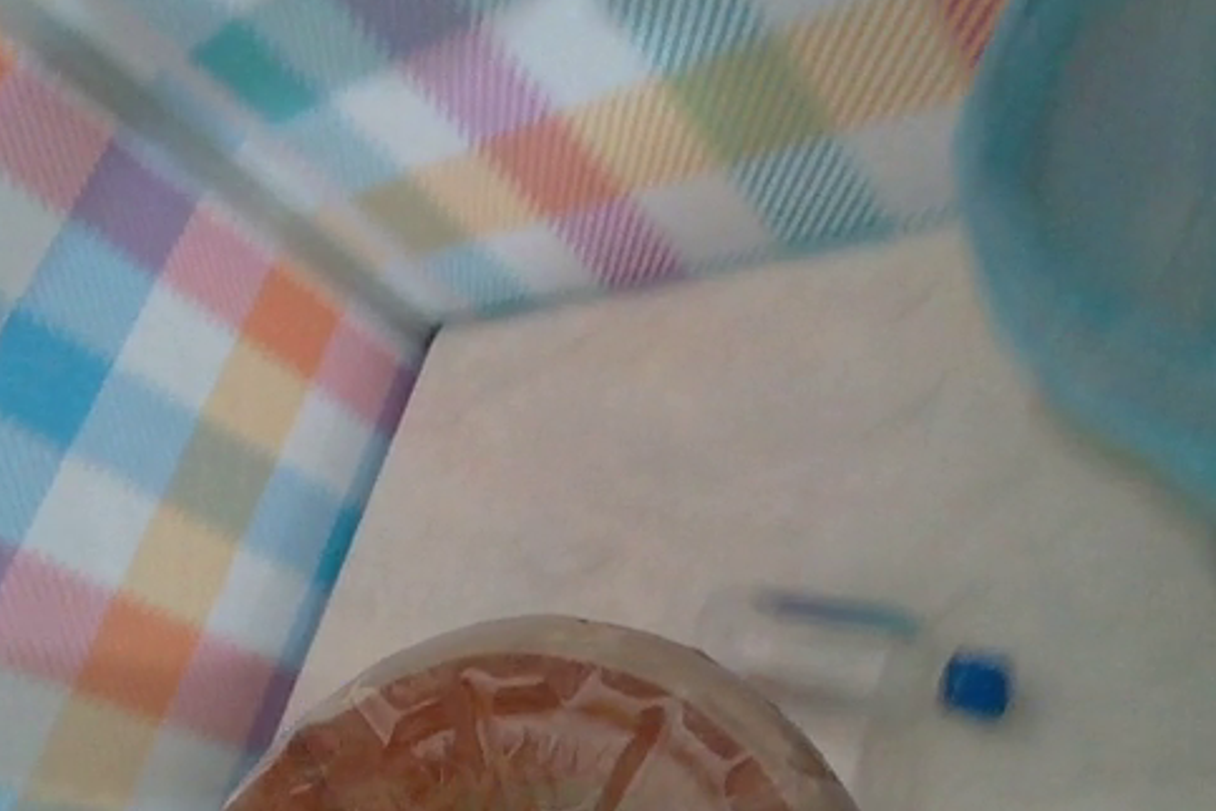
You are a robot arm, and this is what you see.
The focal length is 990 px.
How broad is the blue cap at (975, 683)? ~1.2 in
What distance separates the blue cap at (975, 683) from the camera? ~18.3 in
